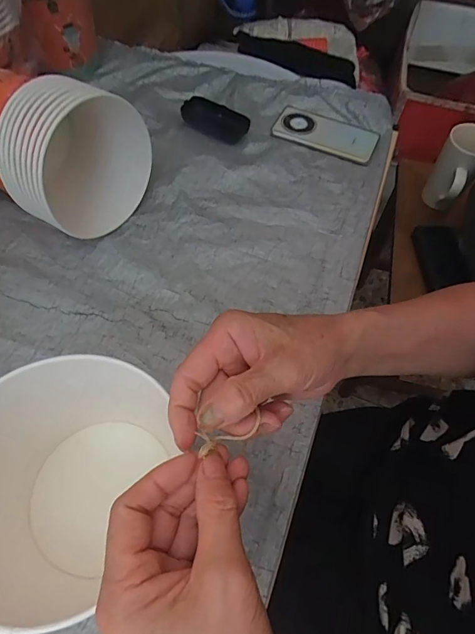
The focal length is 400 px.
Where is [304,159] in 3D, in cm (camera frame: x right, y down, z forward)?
(10.3, -24.1, 60.6)

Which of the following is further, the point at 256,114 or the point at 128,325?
the point at 256,114

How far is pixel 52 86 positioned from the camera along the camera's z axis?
1.334 ft

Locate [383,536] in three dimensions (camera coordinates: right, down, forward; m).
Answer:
(0.135, 0.203, 0.366)

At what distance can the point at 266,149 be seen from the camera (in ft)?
1.98

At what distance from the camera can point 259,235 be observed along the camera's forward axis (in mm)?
527

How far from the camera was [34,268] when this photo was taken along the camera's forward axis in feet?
1.59

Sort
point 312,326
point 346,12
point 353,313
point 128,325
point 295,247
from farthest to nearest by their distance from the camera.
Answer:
point 346,12, point 295,247, point 128,325, point 353,313, point 312,326

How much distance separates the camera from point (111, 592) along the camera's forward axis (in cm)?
18.5

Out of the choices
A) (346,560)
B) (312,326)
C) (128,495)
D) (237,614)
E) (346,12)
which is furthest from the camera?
(346,12)

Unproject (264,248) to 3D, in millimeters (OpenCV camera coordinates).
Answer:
(35, -90, 518)

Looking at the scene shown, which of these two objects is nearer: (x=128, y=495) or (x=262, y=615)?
(x=262, y=615)

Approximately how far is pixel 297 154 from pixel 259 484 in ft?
1.55

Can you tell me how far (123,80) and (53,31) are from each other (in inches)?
4.51

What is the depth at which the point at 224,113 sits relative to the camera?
24.37 inches

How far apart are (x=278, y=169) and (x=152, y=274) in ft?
0.83

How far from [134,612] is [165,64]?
766 mm

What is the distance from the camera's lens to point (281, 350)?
24.6 centimetres

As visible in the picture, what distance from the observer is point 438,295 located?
34.1 centimetres

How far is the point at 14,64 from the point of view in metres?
0.54

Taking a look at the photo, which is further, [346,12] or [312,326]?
[346,12]

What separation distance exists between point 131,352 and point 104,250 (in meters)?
0.15

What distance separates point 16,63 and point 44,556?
606mm
